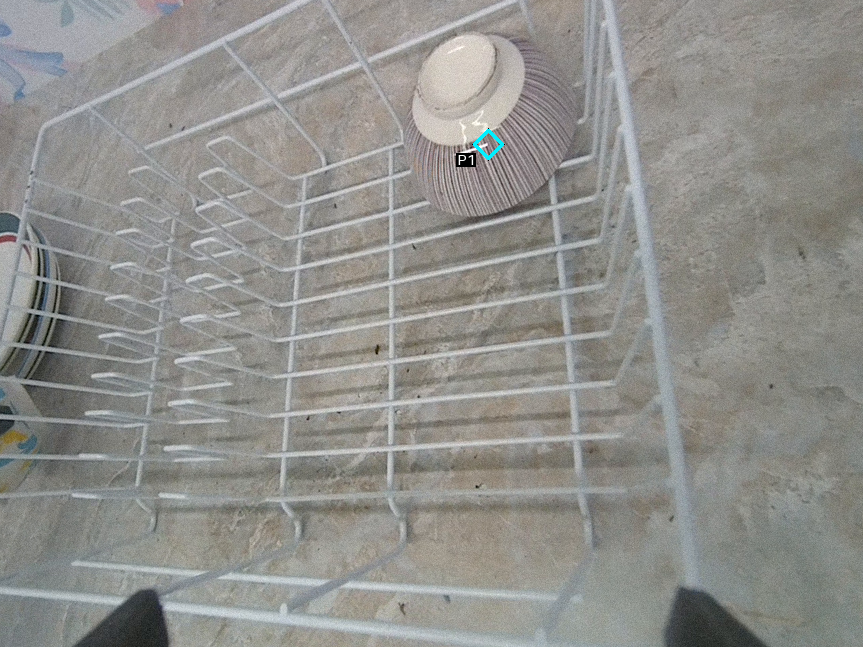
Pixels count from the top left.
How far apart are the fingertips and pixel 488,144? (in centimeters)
About 25.1 cm from pixel 488,144.

